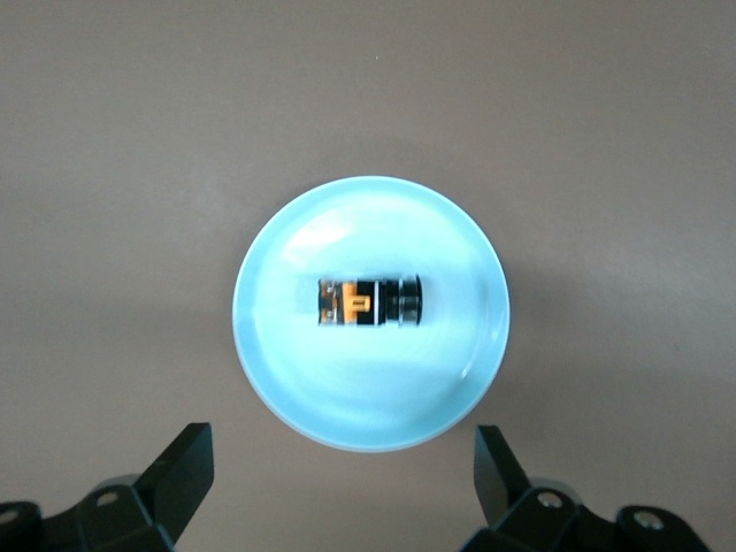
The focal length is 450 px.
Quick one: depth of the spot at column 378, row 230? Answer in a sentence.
From the lens, the spot at column 378, row 230 is about 30.5 cm away.
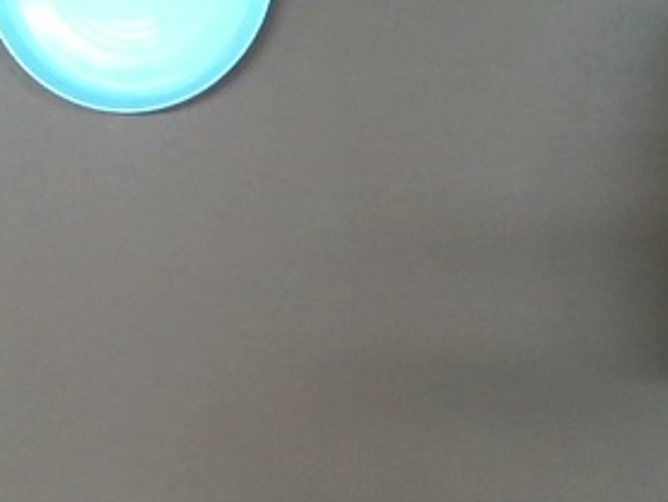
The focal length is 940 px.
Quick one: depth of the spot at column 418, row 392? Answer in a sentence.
From the lens, the spot at column 418, row 392 is about 63.7 cm away.
